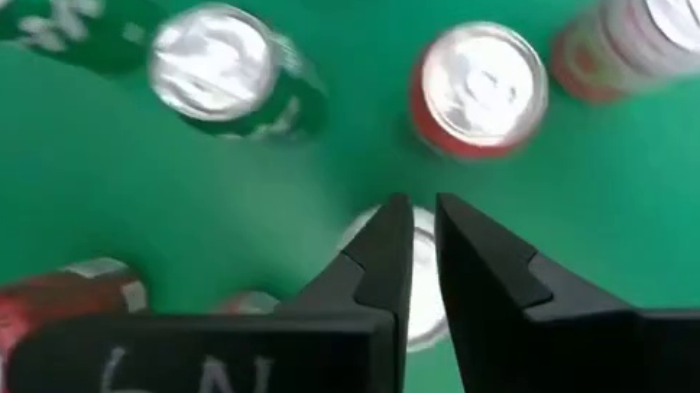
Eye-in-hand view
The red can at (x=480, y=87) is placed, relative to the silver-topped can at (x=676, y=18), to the left in this shot.
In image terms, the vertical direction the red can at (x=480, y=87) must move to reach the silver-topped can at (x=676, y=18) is up.
